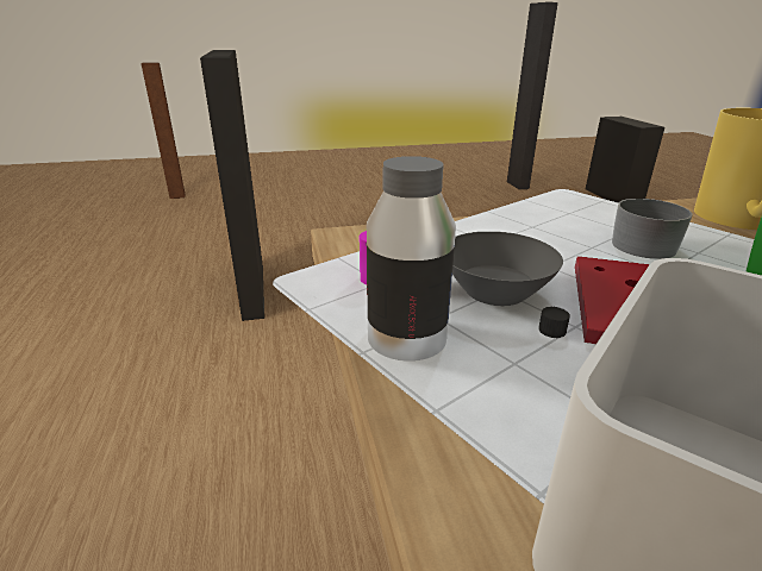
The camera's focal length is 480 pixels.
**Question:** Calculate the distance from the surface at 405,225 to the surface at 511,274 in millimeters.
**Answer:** 141

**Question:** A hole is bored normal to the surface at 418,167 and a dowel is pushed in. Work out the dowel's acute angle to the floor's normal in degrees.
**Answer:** 2

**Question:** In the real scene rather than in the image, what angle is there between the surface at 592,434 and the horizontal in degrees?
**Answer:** 90

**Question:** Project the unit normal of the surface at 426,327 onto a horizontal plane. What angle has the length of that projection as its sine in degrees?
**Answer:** 90

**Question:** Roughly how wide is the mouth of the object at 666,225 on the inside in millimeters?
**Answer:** 51

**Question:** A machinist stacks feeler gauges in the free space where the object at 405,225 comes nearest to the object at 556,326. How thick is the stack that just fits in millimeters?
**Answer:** 58

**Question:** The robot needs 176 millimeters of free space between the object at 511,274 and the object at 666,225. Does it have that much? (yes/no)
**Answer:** no

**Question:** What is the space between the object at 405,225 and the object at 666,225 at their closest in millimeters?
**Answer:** 197

